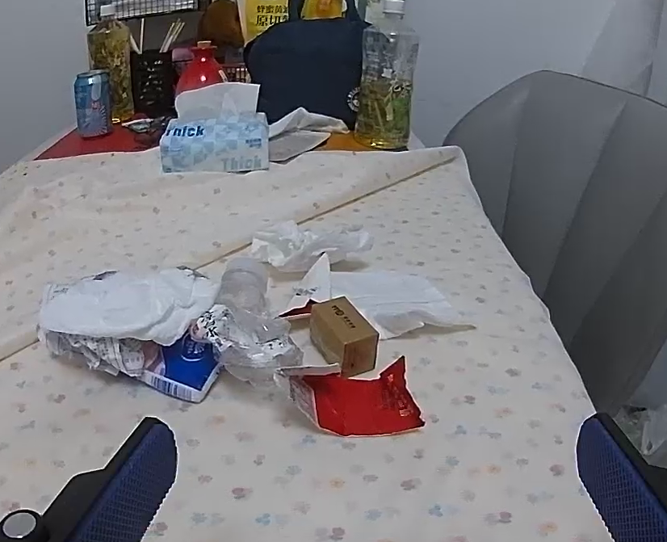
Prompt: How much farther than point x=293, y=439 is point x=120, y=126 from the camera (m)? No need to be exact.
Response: 0.57 m

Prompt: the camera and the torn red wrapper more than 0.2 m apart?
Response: yes

